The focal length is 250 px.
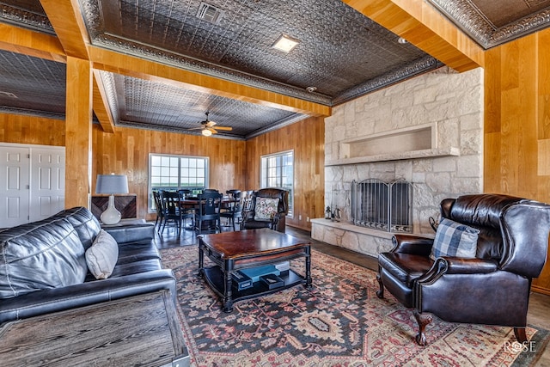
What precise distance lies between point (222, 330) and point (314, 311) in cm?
82

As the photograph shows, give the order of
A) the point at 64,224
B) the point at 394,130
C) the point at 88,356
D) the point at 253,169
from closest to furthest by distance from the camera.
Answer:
the point at 88,356 → the point at 64,224 → the point at 394,130 → the point at 253,169

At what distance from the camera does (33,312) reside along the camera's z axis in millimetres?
1178

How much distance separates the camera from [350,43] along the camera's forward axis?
310cm

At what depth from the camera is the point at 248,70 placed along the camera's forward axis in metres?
3.84

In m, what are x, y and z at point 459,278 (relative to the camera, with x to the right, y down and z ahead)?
(1.35, 0.70, 1.82)

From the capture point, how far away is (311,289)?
8.77 feet

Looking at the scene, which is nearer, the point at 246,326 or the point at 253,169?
the point at 246,326

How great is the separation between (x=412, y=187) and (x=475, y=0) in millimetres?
2239

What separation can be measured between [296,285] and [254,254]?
2.19 ft

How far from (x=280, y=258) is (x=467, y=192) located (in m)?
2.53

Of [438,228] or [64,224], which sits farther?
[438,228]

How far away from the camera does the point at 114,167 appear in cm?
677

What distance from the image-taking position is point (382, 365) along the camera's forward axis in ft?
5.22

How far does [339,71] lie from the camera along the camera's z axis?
390cm

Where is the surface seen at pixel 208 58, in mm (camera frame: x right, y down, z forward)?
(-928, -1748, 3459)

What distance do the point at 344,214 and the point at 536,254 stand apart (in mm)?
2994

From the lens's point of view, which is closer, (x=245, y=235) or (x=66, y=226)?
(x=66, y=226)

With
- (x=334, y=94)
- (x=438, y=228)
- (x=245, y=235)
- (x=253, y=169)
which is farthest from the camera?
(x=253, y=169)

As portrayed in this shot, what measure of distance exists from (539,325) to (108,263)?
3.51 m

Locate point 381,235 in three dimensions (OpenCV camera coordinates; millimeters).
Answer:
(1579, 761, 3664)

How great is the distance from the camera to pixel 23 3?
238 cm

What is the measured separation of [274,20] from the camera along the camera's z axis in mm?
2676
